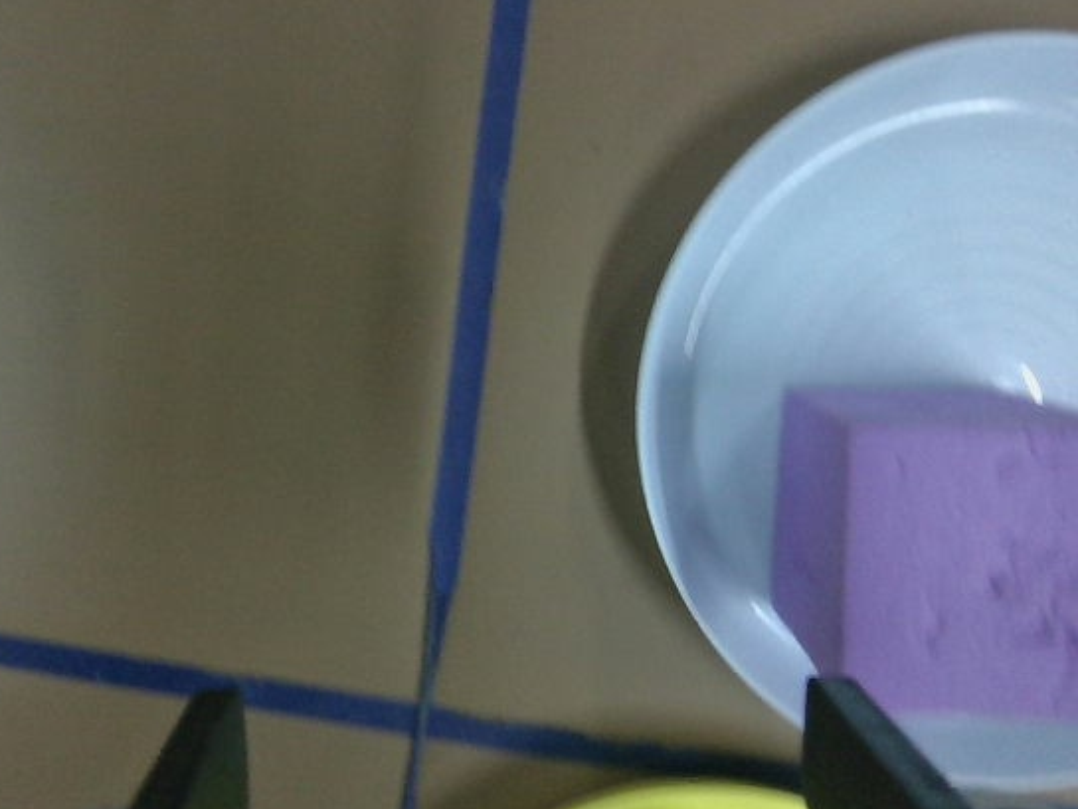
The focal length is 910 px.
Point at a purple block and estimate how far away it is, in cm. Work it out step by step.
Location: (926, 568)
Edges: (924, 390), (924, 711)
Size in the image = 711 - 390 = 321 px
Real size ~ 8.1 cm
Distance = focal length * real size / size in the image = 910 * 8.1 / 321 = 23.0 cm
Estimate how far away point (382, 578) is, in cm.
27.1
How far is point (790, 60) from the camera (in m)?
0.250
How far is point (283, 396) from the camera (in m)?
0.268
